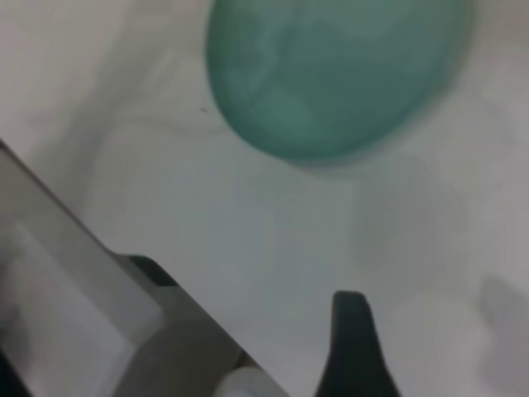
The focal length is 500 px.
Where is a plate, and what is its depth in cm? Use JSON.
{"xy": [335, 74], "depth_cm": 36.7}
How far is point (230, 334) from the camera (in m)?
0.387
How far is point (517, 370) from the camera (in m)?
0.282
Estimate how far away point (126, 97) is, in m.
0.485
